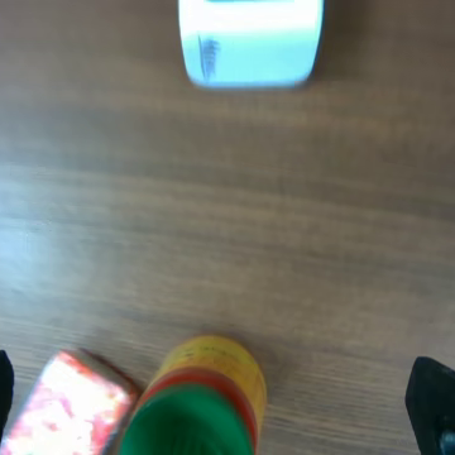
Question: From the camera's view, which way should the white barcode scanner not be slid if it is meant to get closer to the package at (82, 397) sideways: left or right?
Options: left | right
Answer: right

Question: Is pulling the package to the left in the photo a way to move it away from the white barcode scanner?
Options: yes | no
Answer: yes

